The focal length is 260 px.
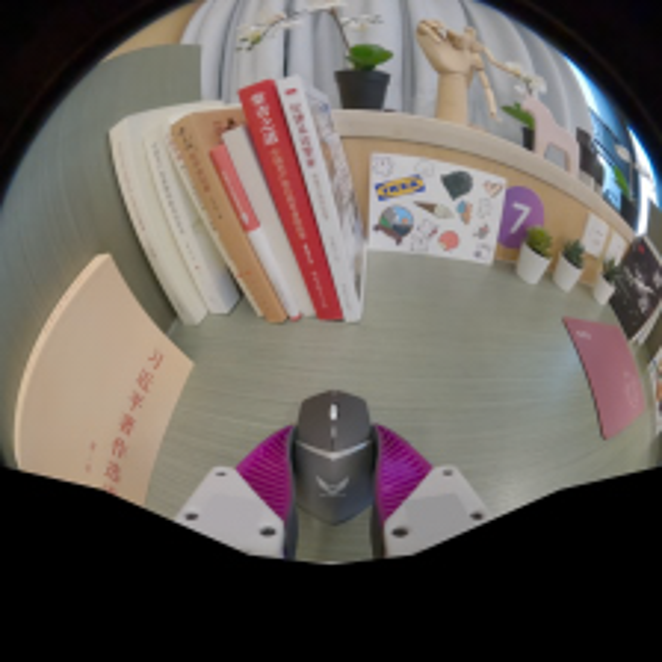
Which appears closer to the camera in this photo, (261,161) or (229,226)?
(261,161)

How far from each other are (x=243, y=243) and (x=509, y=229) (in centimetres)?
39.9

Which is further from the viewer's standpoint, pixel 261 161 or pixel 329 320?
pixel 329 320

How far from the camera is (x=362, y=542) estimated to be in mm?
138

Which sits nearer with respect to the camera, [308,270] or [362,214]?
[308,270]

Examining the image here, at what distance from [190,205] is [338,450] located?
24.4 centimetres

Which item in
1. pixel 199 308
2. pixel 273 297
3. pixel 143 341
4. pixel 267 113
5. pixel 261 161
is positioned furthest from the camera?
pixel 199 308

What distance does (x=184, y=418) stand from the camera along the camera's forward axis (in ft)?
0.69

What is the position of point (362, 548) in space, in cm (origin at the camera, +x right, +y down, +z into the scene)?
(2.2, 15.9, 13.5)

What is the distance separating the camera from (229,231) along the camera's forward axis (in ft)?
0.67

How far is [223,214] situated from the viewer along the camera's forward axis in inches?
7.53

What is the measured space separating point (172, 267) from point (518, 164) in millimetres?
486

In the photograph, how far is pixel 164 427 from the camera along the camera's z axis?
199 millimetres

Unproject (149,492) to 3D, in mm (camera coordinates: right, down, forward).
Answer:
(-169, 150, 153)

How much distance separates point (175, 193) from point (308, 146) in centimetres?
13.5

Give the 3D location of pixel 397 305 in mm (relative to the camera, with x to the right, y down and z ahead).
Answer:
(78, -29, 300)

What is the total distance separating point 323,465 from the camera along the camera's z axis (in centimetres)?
11.4

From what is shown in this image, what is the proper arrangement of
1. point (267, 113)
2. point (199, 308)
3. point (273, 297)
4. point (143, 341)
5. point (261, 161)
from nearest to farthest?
1. point (267, 113)
2. point (261, 161)
3. point (143, 341)
4. point (273, 297)
5. point (199, 308)

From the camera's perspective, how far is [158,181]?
16.9cm

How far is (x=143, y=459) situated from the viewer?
0.16m

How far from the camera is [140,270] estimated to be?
8.53 inches

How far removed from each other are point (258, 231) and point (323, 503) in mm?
210

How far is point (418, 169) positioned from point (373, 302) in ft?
0.66
